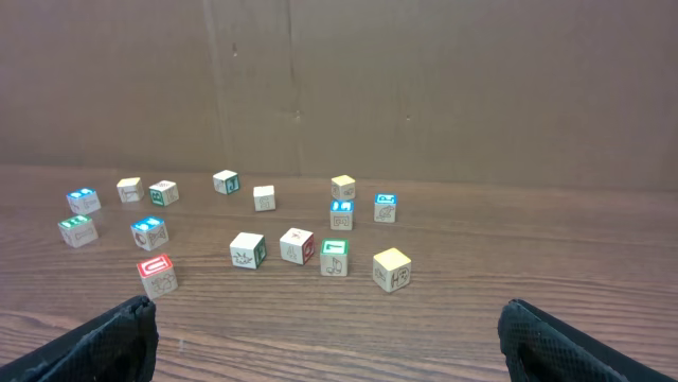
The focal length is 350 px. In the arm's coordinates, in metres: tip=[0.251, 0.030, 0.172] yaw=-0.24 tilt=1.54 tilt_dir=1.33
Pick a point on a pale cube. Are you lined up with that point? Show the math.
Pale cube: at (156, 268)
Going straight down, the gripper lands: below the image
Error right in the image ≈ -0.194 m
Error up in the image ≈ 0.218 m
Image right, in the arm's axes = (cos(yaw), sin(yaw)) = (cos(-0.24), sin(-0.24)) = (0.971, -0.238)
Image up, in the arm's axes = (-sin(yaw), cos(yaw)) = (0.238, 0.971)
Move = error right × image right + error up × image up = -0.194 × (0.971, -0.238) + 0.218 × (0.238, 0.971) = (-0.136, 0.258) m
New position = tip + move = (0.251, 0.030) + (-0.136, 0.258) = (0.115, 0.288) m
Distance to move = √((-0.136)² + 0.258²) = 0.292 m
Lined up (within 0.02 m)? 0.292 ≥ 0.02, so no
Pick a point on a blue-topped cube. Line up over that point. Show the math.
Blue-topped cube: at (385, 200)
Going straight down, the gripper lands: below the image
Error right in the image ≈ 0.066 m
Error up in the image ≈ 0.362 m
Image right, in the arm's axes = (cos(yaw), sin(yaw)) = (cos(-0.24), sin(-0.24)) = (0.971, -0.238)
Image up, in the arm's axes = (-sin(yaw), cos(yaw)) = (0.238, 0.971)
Move = error right × image right + error up × image up = 0.066 × (0.971, -0.238) + 0.362 × (0.238, 0.971) = (0.150, 0.336) m
New position = tip + move = (0.251, 0.030) + (0.150, 0.336) = (0.401, 0.366) m
Distance to move = √(0.150² + 0.336²) = 0.368 m
Already lined up (within 0.02 m)? 0.368 ≥ 0.02, so no
